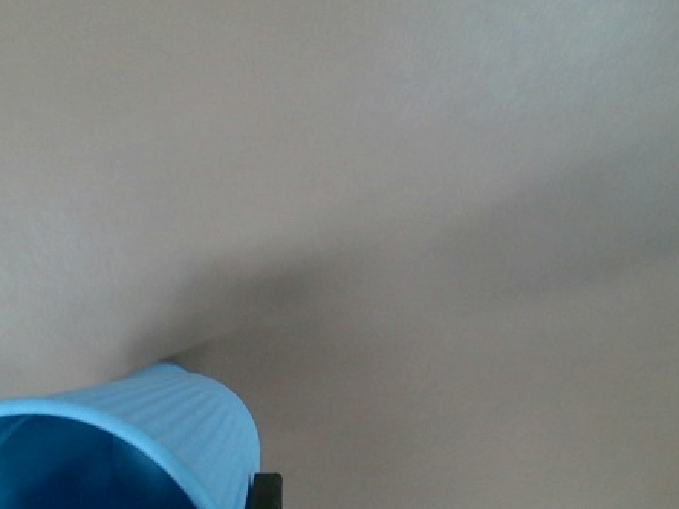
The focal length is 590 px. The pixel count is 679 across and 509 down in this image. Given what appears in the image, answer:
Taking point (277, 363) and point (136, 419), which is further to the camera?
point (277, 363)

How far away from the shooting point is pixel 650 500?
0.45m

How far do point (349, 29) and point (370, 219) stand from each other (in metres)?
0.13

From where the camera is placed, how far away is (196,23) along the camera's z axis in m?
0.40

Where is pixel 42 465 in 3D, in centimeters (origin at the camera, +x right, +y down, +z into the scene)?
(-8.7, 6.2, 16.3)

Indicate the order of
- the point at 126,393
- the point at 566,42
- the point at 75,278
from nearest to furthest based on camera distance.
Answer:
the point at 126,393 < the point at 566,42 < the point at 75,278

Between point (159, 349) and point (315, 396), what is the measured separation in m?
0.13

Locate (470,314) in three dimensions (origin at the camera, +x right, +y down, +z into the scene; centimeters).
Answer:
(9.2, 4.3, 43.0)

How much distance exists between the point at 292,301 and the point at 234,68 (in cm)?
16.9

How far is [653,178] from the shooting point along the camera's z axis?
409mm

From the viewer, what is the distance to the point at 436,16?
0.40m

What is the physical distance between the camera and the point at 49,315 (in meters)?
0.44

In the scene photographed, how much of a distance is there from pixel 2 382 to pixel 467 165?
1.301ft

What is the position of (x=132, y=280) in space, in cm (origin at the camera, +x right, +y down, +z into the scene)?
(-15.6, 2.0, 43.5)

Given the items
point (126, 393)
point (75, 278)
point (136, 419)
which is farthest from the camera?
point (75, 278)

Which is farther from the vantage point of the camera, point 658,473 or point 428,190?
point 658,473

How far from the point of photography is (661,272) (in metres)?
0.42

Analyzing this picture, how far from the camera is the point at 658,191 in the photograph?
1.348 feet

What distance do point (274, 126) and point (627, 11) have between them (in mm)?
233

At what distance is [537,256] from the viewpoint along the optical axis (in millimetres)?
421

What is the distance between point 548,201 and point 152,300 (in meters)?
0.29

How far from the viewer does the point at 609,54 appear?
39.7 cm
